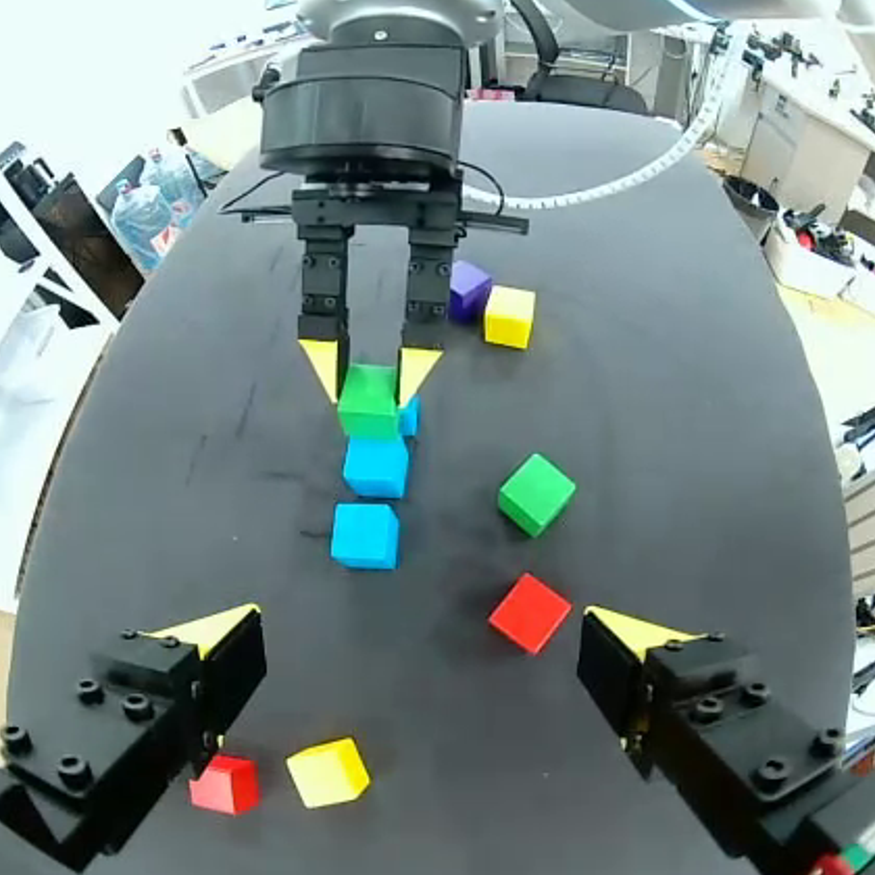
Which way, right or left in the image, would the green cube at pixel (536, 494) be shoved if the blue cube at pixel (365, 538) were pushed straight into it?
A: left
B: right
B: right
Between the claim that the blue cube at pixel (365, 538) is further left than the red cube at pixel (532, 611) and the claim that the red cube at pixel (532, 611) is further left than the blue cube at pixel (365, 538), which is correct, the first claim or the second claim?
A: the first claim
B: the second claim
A: the first claim
If you spun the picture half a turn, which of the red cube at pixel (532, 611) or the yellow cube at pixel (328, 771) would sit lower in the frame?
A: the yellow cube
B: the red cube
B: the red cube
